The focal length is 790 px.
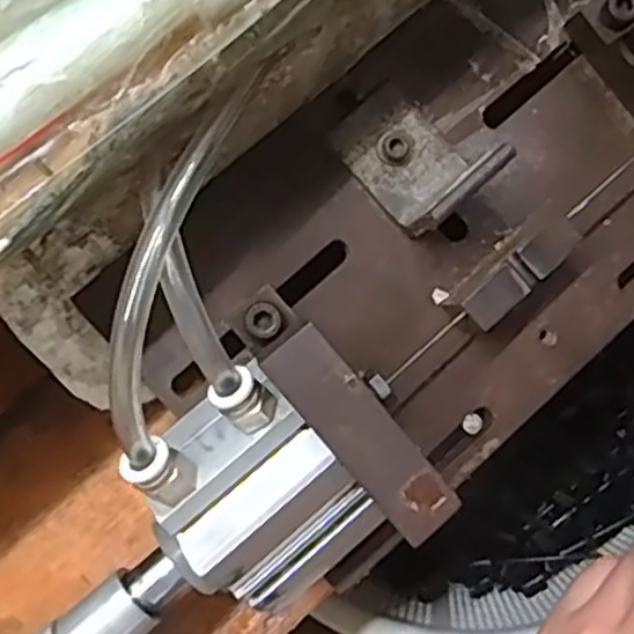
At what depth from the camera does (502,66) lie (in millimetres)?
300

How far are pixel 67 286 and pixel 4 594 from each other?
0.130 m

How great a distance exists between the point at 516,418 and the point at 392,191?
0.101 metres

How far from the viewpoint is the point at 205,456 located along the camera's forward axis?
0.241m

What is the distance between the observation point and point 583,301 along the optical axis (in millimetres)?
303

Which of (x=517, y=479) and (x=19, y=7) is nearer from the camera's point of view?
(x=19, y=7)

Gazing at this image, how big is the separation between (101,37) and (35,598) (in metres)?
0.231

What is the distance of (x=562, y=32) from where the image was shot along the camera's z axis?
0.300 m

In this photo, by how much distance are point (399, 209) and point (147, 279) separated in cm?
10.7

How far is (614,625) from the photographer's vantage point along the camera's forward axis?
0.234 m

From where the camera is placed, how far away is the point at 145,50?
0.662 ft

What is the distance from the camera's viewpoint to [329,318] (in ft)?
0.978

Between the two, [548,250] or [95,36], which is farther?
[548,250]

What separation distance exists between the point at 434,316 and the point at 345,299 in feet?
0.114

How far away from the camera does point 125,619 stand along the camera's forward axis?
252 millimetres

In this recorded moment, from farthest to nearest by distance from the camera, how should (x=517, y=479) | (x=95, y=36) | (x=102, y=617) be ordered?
(x=517, y=479) → (x=102, y=617) → (x=95, y=36)

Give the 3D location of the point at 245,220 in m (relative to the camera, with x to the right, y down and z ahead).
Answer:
(-0.026, -0.036, 0.297)

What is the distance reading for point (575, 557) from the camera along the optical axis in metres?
0.521

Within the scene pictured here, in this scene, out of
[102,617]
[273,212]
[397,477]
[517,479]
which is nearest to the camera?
[397,477]

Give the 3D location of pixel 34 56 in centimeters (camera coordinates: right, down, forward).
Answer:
(-6.8, -6.4, 19.7)

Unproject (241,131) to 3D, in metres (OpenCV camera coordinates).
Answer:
(-0.029, -0.073, 0.309)

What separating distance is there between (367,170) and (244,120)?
5.4 cm

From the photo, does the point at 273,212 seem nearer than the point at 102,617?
No
